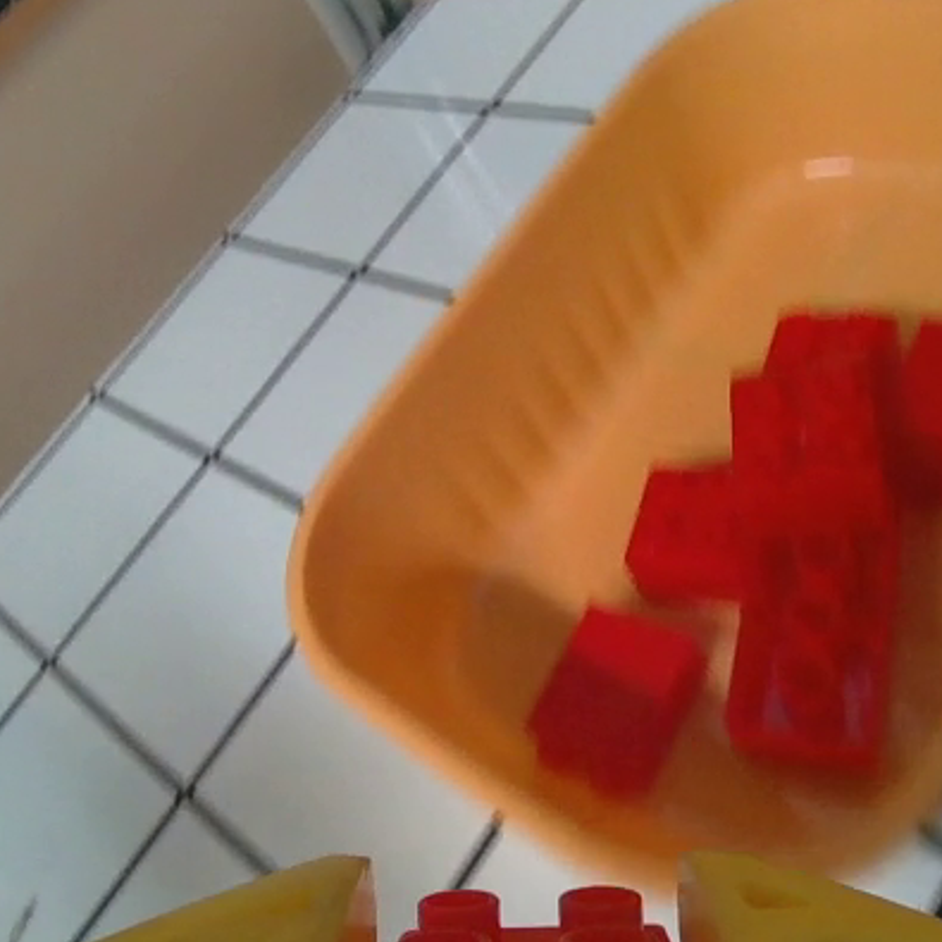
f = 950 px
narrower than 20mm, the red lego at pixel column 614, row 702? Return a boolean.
False

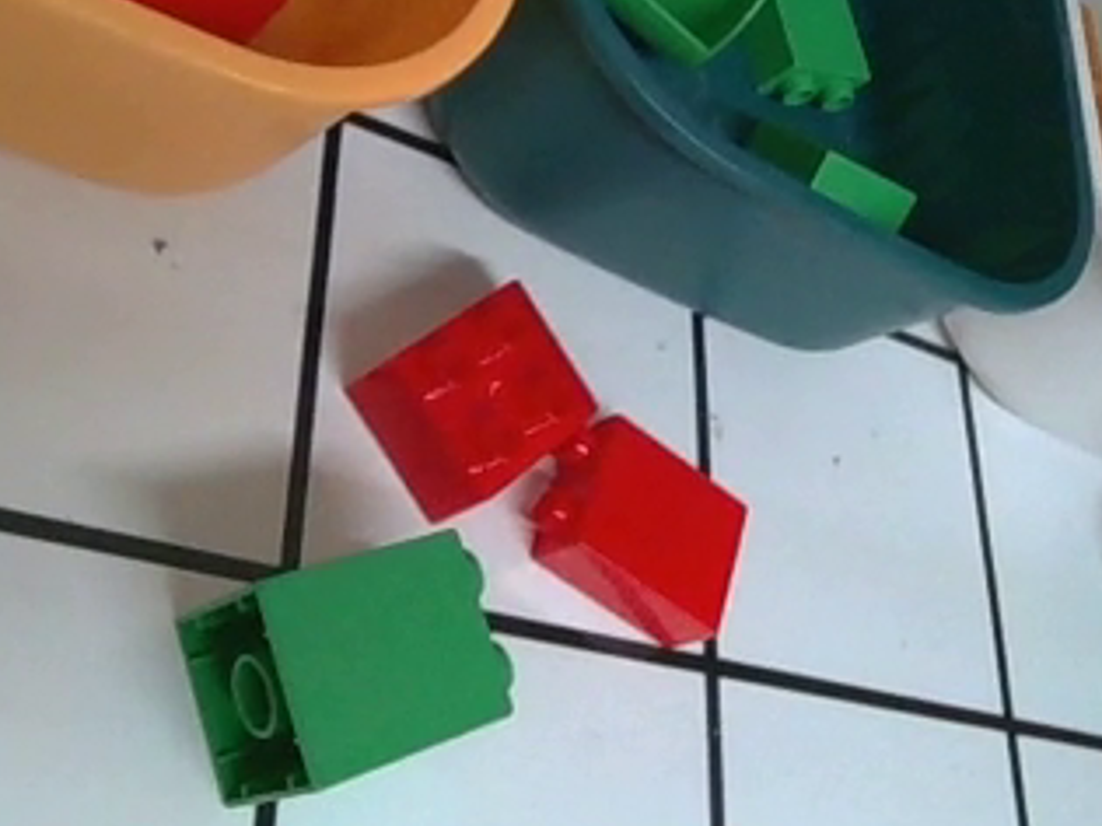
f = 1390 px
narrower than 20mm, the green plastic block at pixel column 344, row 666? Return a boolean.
False

